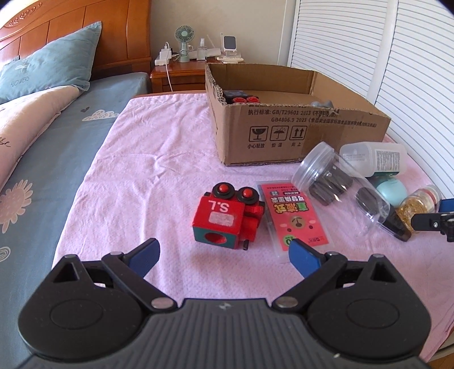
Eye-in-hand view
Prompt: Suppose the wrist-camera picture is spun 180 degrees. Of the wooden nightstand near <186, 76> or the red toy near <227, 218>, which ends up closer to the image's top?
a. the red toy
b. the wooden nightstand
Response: a

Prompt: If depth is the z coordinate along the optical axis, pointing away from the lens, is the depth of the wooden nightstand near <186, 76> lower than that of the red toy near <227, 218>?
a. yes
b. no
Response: b

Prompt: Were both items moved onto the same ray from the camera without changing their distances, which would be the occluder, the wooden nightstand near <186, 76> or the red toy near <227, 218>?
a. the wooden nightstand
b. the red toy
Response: b

